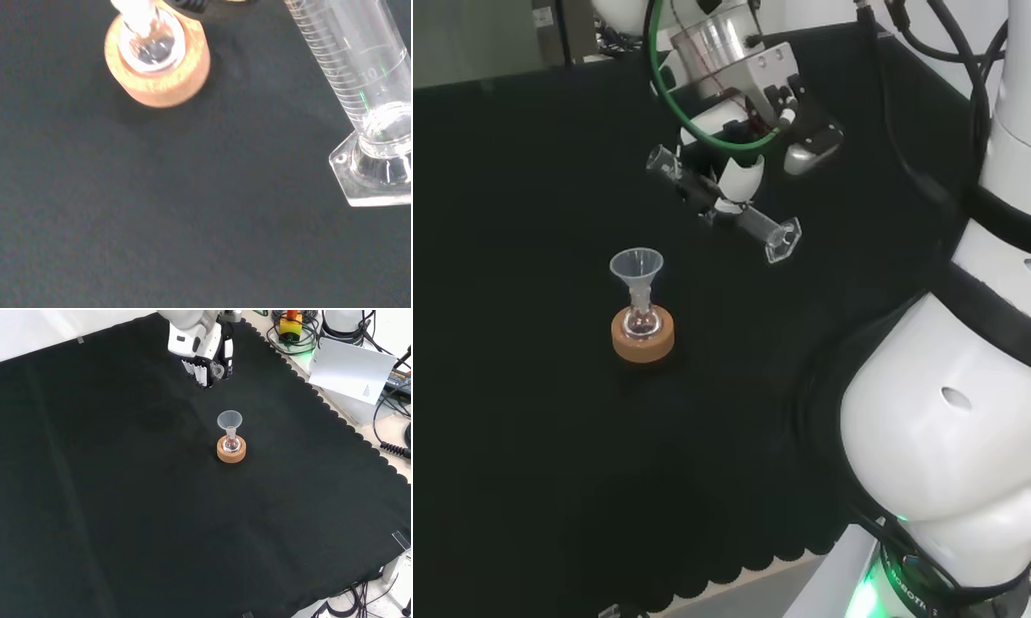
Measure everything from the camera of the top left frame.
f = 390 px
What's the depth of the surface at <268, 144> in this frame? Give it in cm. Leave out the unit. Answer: 30.6
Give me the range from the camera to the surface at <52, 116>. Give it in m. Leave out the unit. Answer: 0.337
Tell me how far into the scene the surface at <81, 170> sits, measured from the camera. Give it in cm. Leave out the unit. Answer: 32.1
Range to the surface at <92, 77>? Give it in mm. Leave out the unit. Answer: 341
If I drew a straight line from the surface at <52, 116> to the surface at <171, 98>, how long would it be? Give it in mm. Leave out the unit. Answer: 107
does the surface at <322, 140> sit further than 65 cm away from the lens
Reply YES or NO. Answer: NO.
